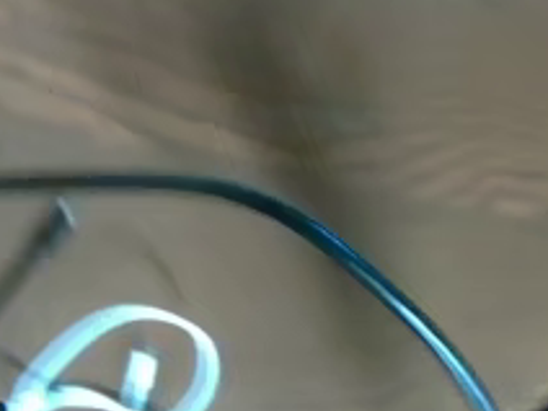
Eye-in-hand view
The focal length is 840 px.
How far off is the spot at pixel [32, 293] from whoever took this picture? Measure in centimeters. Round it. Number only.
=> 46
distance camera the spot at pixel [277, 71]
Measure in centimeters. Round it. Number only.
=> 58
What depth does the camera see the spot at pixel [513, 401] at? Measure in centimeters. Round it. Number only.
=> 80
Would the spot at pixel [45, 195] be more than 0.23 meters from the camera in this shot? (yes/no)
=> Yes
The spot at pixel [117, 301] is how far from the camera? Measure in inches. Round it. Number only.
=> 20
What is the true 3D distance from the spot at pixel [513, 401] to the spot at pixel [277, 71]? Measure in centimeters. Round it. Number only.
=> 42
